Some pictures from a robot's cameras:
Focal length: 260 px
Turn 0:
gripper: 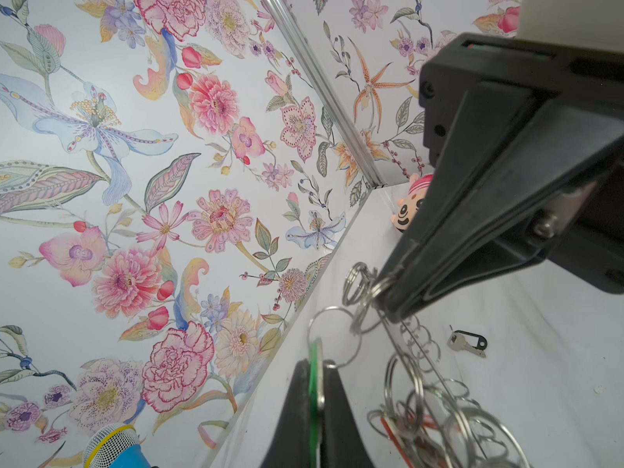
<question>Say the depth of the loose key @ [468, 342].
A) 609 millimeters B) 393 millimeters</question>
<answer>B)</answer>
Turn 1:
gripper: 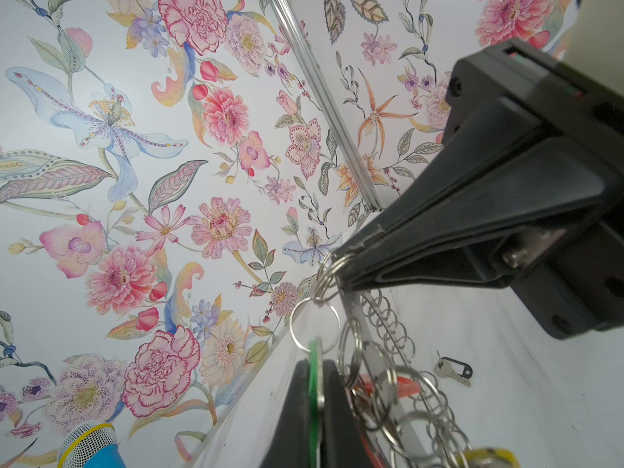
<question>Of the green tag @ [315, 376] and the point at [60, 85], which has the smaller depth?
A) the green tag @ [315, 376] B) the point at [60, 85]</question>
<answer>A)</answer>
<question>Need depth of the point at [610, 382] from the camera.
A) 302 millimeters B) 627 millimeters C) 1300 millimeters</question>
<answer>A)</answer>
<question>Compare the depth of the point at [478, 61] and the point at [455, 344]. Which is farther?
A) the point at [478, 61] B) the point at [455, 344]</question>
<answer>B)</answer>
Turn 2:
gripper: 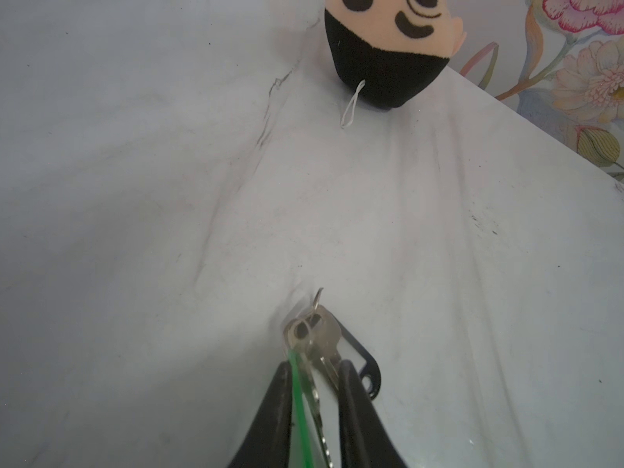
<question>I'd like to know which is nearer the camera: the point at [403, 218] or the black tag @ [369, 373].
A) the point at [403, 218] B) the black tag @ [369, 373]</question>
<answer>B)</answer>
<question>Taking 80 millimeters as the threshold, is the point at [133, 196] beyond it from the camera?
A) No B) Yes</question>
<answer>B)</answer>
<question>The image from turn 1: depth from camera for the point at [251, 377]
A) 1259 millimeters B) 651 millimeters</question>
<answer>B)</answer>
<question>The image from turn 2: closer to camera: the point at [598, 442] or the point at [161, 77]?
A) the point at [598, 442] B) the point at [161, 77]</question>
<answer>A)</answer>
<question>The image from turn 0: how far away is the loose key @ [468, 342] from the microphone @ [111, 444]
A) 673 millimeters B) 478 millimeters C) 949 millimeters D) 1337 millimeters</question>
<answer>B)</answer>
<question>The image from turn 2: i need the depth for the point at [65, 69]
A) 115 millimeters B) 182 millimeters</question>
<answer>B)</answer>
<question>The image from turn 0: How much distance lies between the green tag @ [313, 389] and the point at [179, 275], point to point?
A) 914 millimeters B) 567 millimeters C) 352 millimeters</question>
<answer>B)</answer>
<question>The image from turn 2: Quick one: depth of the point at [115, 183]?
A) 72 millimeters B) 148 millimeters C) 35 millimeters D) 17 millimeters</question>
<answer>B)</answer>
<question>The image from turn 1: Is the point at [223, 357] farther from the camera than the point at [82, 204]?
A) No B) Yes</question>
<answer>B)</answer>
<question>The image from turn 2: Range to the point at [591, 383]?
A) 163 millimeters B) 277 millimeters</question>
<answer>A)</answer>
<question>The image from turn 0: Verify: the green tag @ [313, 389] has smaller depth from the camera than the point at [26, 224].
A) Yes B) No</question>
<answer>A)</answer>
